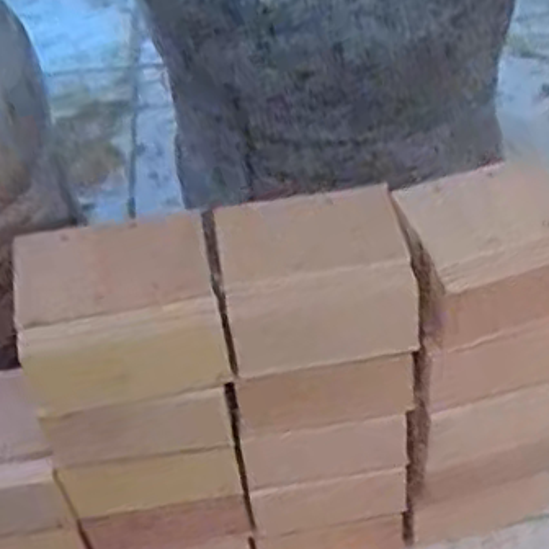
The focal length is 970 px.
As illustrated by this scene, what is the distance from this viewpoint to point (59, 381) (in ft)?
1.577

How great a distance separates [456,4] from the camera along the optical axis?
1.906ft

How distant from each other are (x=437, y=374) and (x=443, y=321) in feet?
0.124

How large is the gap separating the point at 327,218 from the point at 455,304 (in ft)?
0.253

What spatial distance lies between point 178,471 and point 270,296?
0.122 metres

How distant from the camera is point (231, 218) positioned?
19.78 inches

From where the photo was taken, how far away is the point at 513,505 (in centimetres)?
60.5

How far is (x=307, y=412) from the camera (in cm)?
51.2

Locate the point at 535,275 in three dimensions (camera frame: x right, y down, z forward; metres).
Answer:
(0.132, 0.000, 0.480)

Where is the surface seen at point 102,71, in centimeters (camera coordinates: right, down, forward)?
(-17.3, -20.7, 106.8)

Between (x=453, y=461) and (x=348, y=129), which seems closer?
(x=453, y=461)

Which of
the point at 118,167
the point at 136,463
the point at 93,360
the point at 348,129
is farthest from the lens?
the point at 118,167

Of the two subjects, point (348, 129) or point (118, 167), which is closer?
point (348, 129)

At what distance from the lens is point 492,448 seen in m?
0.558

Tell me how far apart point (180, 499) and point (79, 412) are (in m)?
0.087

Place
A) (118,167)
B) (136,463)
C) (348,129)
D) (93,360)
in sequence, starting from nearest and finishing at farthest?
(93,360) < (136,463) < (348,129) < (118,167)

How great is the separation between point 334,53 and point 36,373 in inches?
9.92

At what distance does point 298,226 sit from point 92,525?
0.207 meters

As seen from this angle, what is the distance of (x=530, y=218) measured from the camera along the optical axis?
0.484m

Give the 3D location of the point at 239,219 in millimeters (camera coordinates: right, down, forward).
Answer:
(-16, -27, 499)

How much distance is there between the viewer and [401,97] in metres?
0.608

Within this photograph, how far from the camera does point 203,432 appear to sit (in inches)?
20.14

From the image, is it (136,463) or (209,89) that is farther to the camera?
(209,89)
